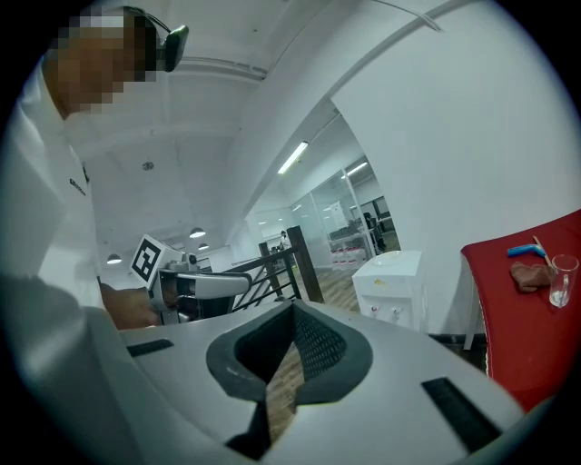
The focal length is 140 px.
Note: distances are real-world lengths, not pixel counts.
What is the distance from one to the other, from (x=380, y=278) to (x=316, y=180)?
3.503 metres

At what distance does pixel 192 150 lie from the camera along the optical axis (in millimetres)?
2219

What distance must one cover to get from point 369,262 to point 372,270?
0.422ft

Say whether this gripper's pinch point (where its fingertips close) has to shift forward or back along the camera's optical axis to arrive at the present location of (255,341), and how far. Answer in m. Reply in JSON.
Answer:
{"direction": "back", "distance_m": 0.047}

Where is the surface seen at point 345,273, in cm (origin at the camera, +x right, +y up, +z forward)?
(117.0, -90.1, 296.9)

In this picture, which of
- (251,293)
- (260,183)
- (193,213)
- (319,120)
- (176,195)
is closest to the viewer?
(319,120)

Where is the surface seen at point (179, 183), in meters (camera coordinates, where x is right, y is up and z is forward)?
(-3.015, 1.327, 2.869)

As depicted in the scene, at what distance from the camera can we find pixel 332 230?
3.614 metres

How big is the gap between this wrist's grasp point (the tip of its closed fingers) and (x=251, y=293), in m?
3.018

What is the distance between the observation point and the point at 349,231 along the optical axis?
3259 millimetres

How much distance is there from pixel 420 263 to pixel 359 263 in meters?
2.628

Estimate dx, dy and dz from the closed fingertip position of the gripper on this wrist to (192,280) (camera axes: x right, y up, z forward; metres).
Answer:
(-0.136, -0.011, 0.055)

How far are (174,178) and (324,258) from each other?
4.611 metres

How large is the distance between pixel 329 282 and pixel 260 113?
10.824ft

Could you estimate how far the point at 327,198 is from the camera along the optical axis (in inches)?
139.49

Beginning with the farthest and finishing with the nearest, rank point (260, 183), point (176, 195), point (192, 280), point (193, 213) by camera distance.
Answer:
point (193, 213), point (176, 195), point (260, 183), point (192, 280)

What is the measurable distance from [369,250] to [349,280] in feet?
2.959

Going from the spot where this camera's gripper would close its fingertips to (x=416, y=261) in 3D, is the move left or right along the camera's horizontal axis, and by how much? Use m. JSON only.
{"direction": "right", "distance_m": 0.529}

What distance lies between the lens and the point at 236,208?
11.129 ft

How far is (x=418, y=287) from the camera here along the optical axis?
1.291 feet

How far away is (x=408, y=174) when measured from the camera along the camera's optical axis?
64.5 cm

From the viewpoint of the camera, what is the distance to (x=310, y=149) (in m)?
3.185

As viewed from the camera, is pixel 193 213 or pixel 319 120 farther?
pixel 193 213

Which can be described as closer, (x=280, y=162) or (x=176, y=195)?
(x=280, y=162)

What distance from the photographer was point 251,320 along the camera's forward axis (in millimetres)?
68

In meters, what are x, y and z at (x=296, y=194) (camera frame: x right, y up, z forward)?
(0.072, 1.279, 4.332)

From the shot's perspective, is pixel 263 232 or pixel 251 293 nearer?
pixel 251 293
